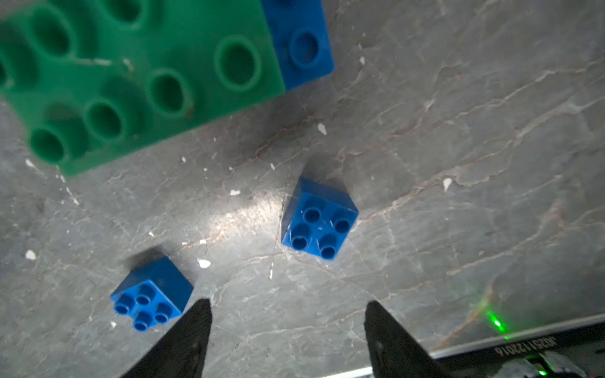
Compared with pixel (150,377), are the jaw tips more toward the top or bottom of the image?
The jaw tips are nearer the top of the image than pixel (150,377).
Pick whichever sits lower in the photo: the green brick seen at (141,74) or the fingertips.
In the photo, the fingertips appear lower than the green brick seen at (141,74).
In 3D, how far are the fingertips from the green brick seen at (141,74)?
It measures 9.5 centimeters.
